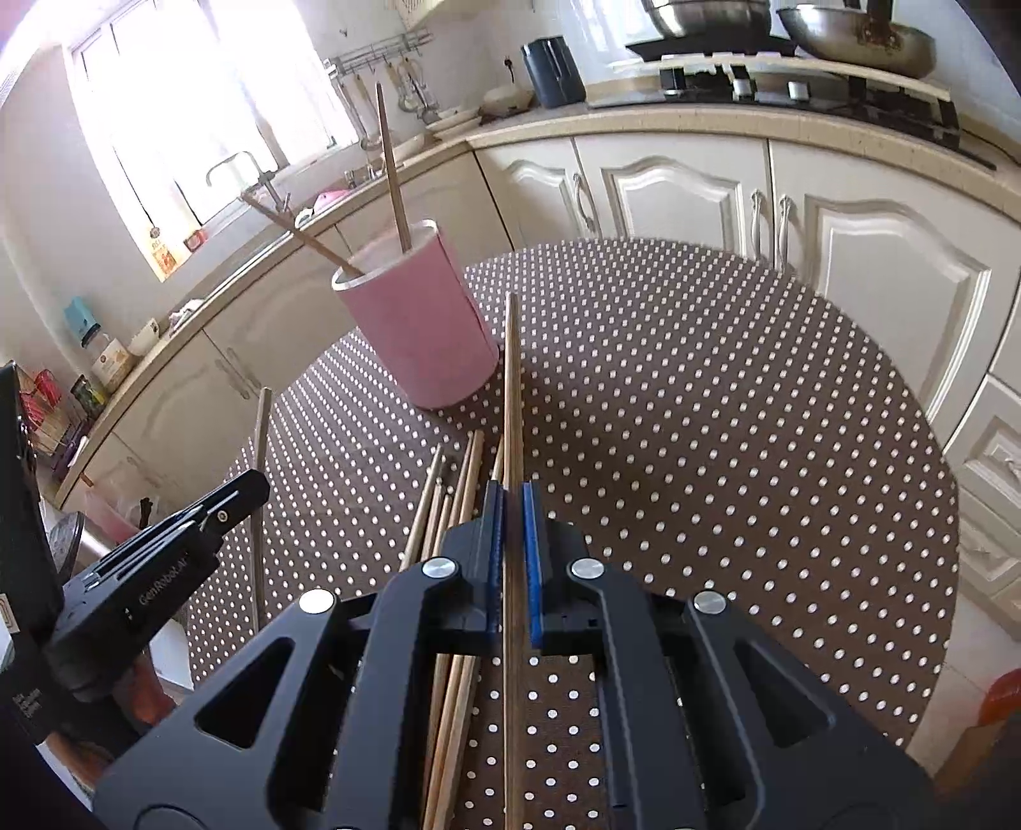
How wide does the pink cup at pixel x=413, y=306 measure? Roughly 0.075 m.
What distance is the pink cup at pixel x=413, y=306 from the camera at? About 0.231 m from the camera.
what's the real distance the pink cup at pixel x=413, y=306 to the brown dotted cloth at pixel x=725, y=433 It's about 0.194 m.
